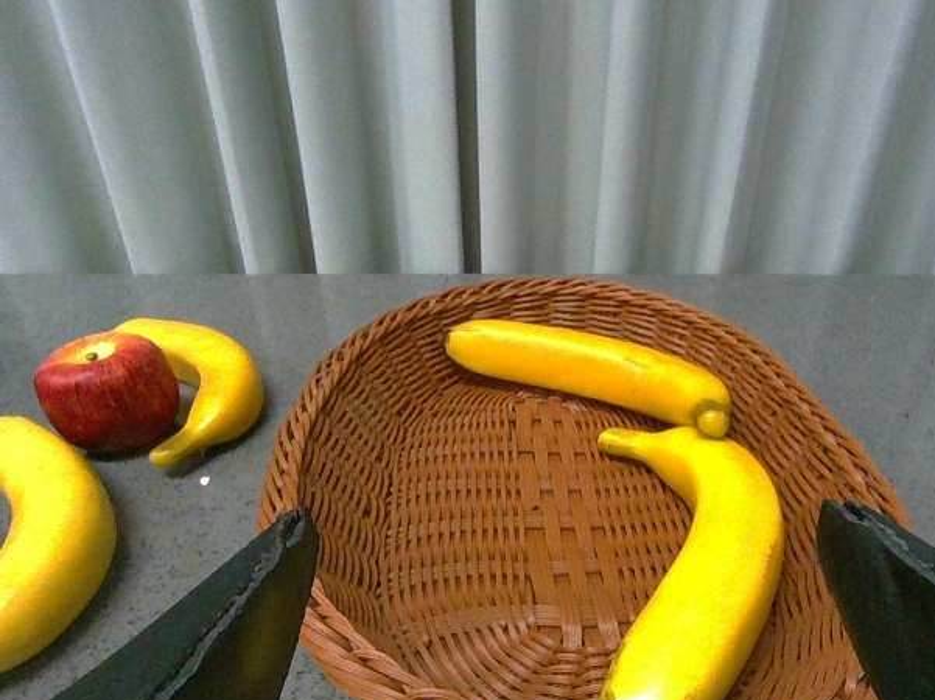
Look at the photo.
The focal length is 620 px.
How far must the fingertips go to be at the largest apple? [centimetres] Just the number.
33
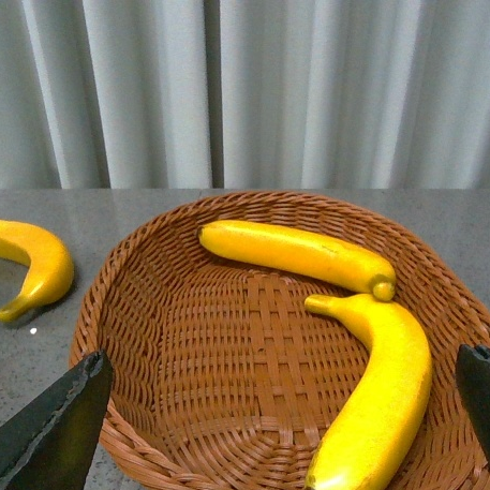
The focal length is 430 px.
How far must the fingertips go to be at the banana at pixel (19, 241)? [centimetres] Just the number.
39
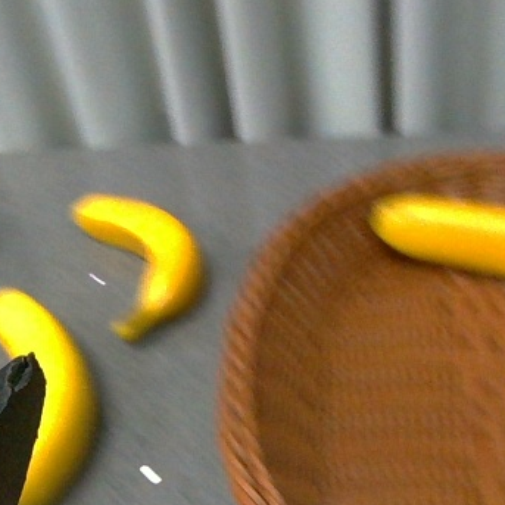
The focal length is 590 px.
How far must the fingertips go to be at the banana at pixel (22, 326)? [centimetres] Just the number.
30
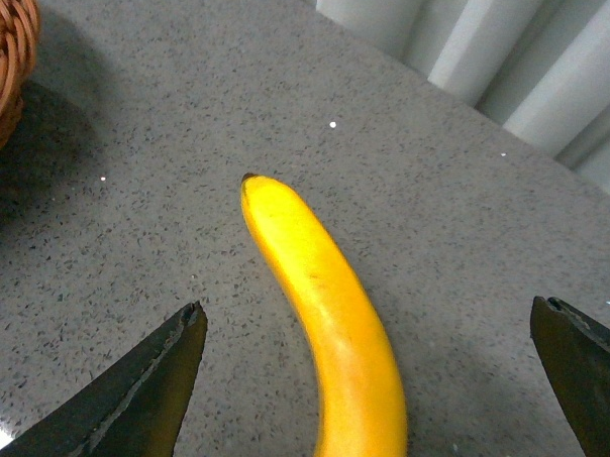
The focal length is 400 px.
How far must the fingertips go to be at the basket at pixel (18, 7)? [centimetres] Just the number.
24
